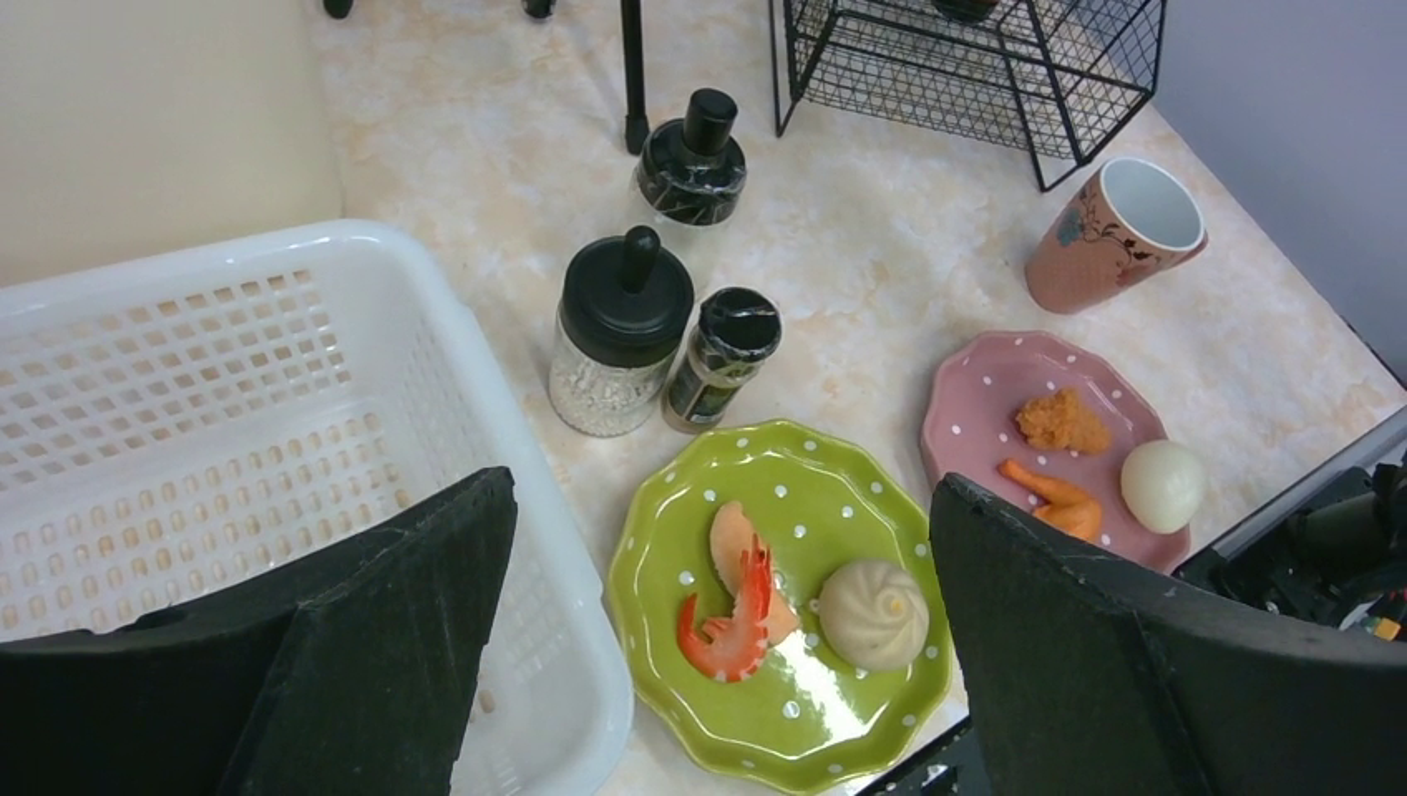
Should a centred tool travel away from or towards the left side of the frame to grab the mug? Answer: away from
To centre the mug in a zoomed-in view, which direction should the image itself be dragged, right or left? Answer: left
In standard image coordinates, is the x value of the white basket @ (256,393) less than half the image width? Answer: yes
